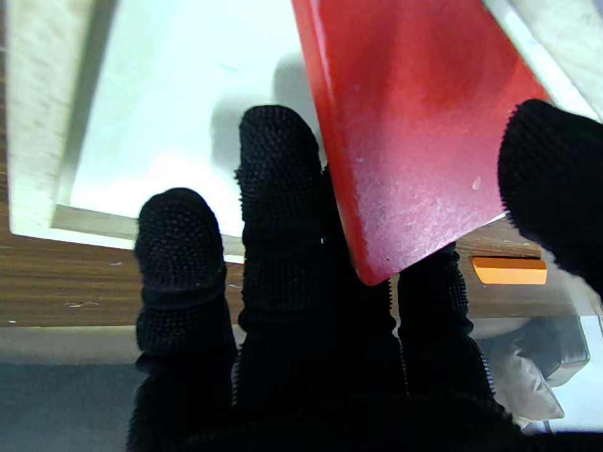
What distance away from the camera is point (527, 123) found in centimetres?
6.0

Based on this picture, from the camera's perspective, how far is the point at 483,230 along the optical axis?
0.184 metres

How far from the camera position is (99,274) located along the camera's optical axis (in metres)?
0.208

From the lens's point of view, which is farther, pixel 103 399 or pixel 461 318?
pixel 103 399

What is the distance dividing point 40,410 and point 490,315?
54.7 centimetres

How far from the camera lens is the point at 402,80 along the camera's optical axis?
7.4cm

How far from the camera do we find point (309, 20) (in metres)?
0.060

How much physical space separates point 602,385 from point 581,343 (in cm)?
8.2

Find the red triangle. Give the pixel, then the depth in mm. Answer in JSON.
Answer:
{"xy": [416, 125], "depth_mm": 82}

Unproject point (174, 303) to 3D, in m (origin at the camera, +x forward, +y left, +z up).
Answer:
(0.095, 0.033, -0.021)

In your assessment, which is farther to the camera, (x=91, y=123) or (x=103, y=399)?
(x=103, y=399)

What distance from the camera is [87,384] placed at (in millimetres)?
334

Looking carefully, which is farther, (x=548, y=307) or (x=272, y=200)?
(x=548, y=307)

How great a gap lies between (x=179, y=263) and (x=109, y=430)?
1.064 feet

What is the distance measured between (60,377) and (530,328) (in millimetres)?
726

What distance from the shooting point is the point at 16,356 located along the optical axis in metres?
0.323

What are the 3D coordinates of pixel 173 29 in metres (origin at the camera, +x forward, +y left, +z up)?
(0.066, 0.024, 0.037)

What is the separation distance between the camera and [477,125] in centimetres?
8.7
